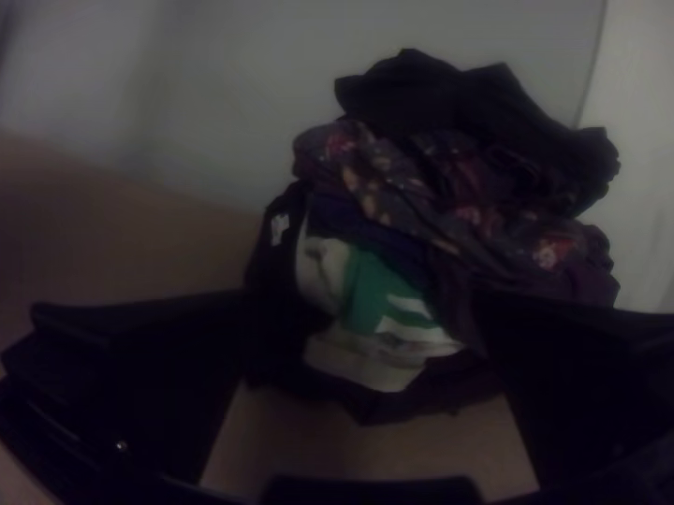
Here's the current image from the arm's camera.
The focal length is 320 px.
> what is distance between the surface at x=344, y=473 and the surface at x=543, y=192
0.248 m.
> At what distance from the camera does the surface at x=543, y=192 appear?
0.190 m.
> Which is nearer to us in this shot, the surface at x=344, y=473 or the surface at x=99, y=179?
The surface at x=344, y=473.
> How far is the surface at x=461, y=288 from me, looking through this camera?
0.201 m.
